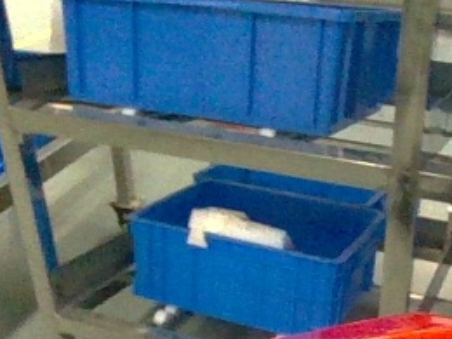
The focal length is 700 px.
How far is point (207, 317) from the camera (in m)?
1.390
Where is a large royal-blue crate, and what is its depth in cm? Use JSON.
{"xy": [303, 287], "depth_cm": 122.8}
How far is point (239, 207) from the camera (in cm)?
155.5
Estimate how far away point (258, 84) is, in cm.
100.2
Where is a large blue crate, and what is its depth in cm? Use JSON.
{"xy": [296, 68], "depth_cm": 97.5}
